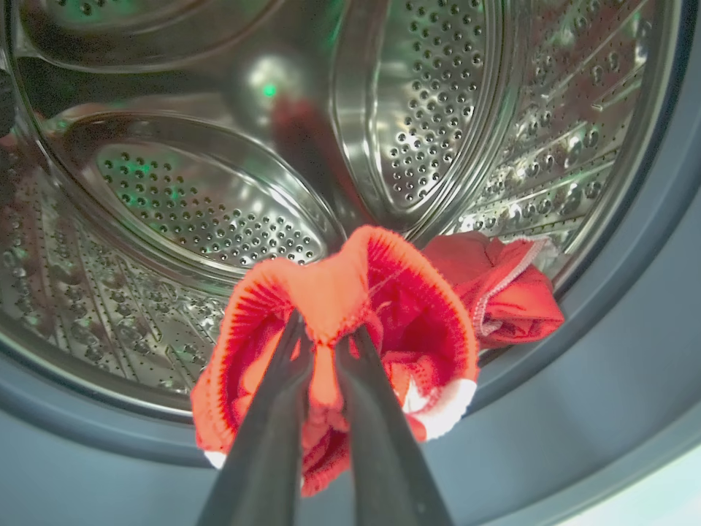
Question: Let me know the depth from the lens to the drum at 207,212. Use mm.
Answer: Somewhere near 390 millimeters.

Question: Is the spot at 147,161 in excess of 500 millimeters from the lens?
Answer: No

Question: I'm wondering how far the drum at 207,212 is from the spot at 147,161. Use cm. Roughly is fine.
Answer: approx 8 centimeters

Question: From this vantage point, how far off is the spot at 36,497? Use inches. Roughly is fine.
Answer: The camera is 5 inches from the spot at 36,497.

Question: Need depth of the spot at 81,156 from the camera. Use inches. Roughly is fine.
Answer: It's 12 inches away.

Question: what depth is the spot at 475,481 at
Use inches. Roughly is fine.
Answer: 6 inches.

